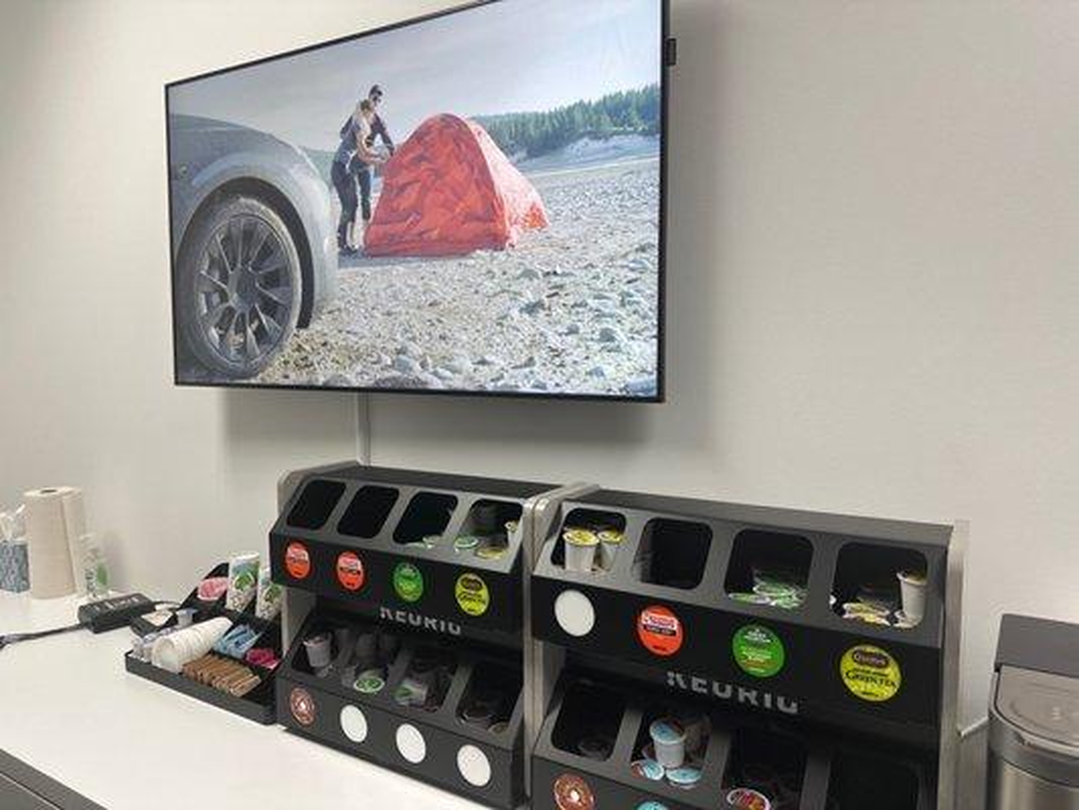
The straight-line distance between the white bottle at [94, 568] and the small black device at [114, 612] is 0.22 m.
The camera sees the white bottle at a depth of 2.23 m.
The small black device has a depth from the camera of 2.04 m.
